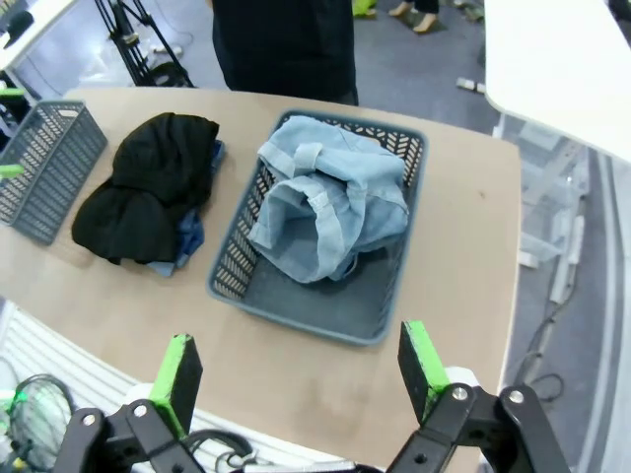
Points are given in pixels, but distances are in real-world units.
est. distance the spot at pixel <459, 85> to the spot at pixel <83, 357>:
2146 mm
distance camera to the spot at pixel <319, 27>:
630 mm
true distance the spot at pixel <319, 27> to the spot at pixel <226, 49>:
232 mm
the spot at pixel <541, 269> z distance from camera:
1394 mm
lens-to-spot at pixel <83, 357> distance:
653 mm
